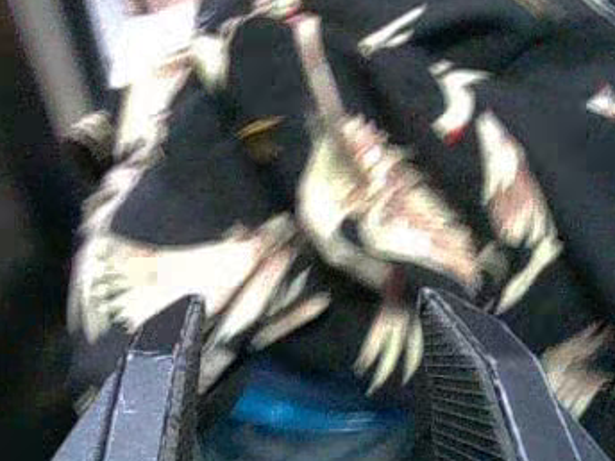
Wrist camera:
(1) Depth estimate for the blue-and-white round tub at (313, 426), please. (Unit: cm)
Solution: About 35.1 centimeters from the camera.
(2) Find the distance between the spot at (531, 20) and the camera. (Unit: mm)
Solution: 366 millimeters from the camera.
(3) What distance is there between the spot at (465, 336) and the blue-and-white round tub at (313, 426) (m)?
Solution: My estimate is 0.269 meters.
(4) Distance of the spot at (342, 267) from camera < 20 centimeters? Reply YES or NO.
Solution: NO
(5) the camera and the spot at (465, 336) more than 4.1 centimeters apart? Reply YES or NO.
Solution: YES
